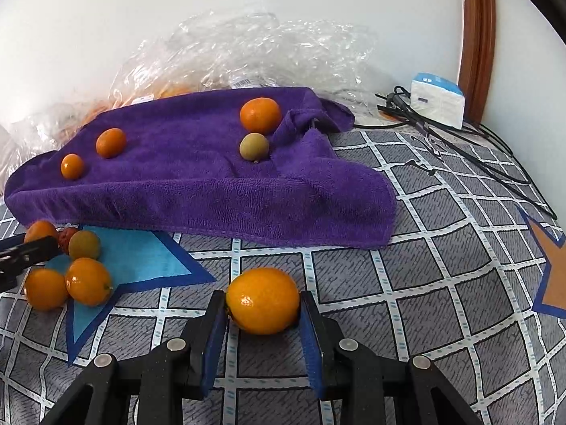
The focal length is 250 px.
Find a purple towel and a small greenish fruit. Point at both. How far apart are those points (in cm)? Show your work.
Purple towel: at (197, 186), depth ≈ 14.0 cm
Small greenish fruit: at (254, 146), depth ≈ 19.7 cm
Gap in the image plane ≈ 5.5 cm
Depth gap = 19.7 - 14.0 = 5.7 cm
Straight-line distance = √(gap in the image plane² + depth gap²) = √(5.5² + 5.7²) = 7.9 cm
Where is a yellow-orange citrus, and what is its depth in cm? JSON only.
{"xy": [263, 301], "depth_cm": 10.0}
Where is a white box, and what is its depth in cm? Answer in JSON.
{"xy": [438, 100], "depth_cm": 24.9}
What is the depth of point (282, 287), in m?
0.104
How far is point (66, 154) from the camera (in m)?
0.242
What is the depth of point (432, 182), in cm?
16.4
